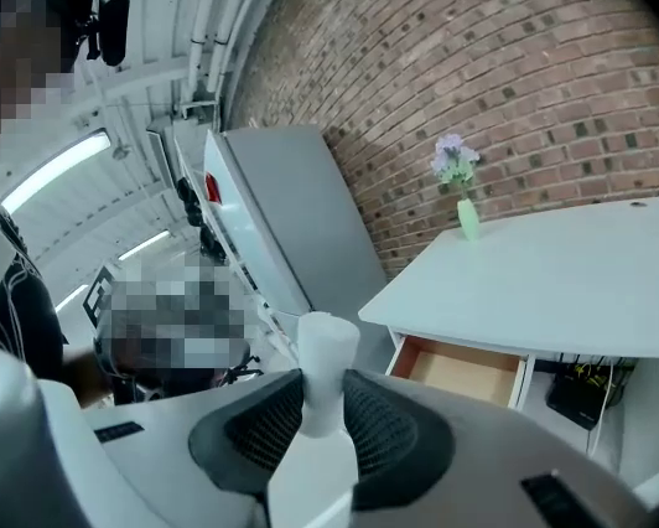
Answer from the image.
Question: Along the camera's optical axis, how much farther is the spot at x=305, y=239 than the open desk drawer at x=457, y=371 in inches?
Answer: 16.8 inches

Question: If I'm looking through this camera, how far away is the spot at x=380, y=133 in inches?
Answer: 31.5 inches

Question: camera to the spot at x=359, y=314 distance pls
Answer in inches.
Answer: 18.1 inches

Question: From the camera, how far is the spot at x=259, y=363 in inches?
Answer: 79.6 inches

